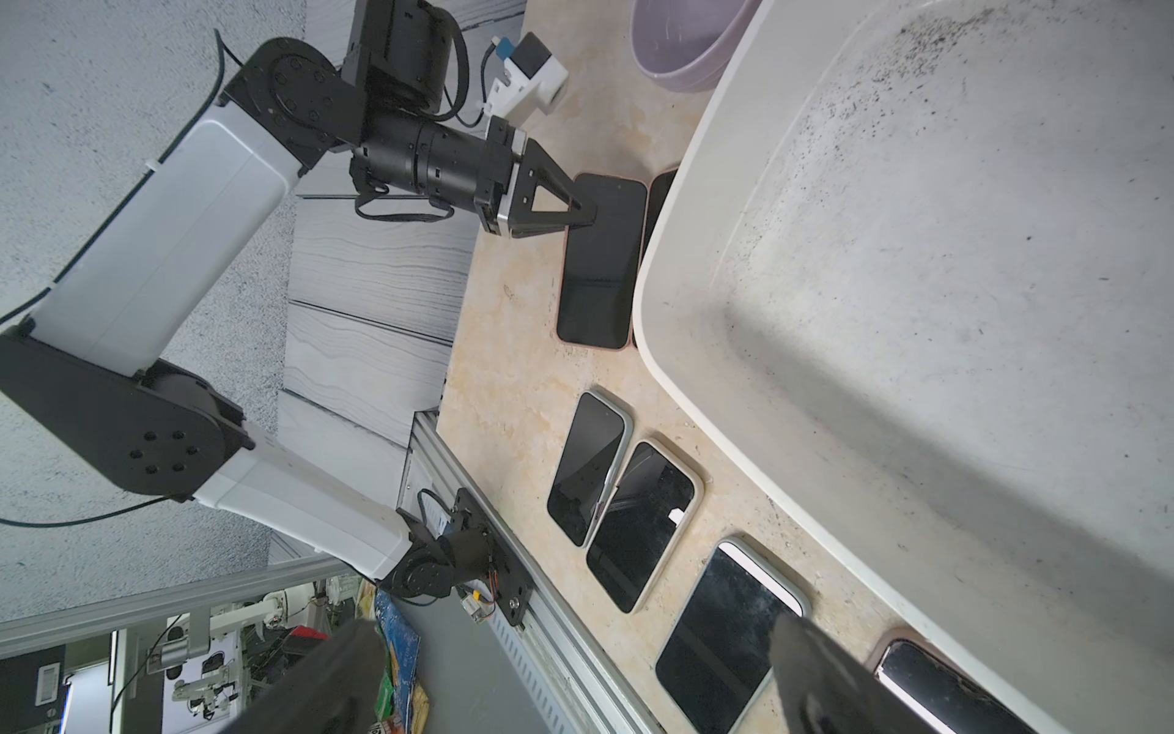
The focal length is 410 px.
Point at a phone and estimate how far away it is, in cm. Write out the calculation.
Pixel: (654, 500)
Endpoints: (604, 508), (674, 544)
Span in the image = √((674 − 604)² + (544 − 508)²) = 79 px
Physical span ≈ 7.7 cm
Distance from the camera = focal length × physical span ÷ span in the image = 410 × 7.7 ÷ 79 = 40.0 cm
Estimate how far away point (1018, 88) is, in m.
0.212
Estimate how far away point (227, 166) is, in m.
0.268
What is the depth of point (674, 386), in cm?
25.9
